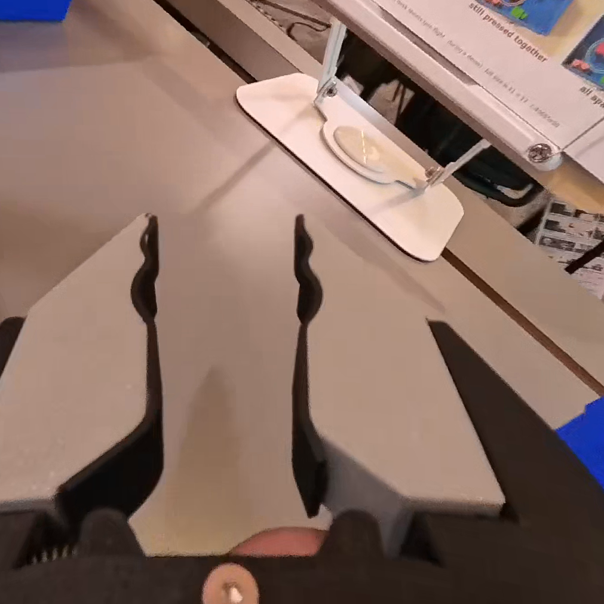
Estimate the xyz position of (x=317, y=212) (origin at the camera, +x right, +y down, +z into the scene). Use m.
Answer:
(0.008, -0.070, 0.369)

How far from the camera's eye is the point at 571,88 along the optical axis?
11.85 inches

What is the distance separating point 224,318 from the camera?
0.255 m

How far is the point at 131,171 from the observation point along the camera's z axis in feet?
0.916

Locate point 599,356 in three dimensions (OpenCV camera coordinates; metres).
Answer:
(0.255, 0.045, 0.480)

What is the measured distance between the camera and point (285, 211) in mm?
346

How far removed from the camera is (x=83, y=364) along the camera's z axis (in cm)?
7.9

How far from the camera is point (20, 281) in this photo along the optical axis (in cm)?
19.8

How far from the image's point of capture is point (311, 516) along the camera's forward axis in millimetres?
209

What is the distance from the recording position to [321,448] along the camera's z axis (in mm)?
73

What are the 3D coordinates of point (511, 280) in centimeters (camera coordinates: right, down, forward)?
(18.6, -2.4, 48.4)

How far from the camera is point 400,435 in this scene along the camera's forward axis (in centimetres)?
7.6
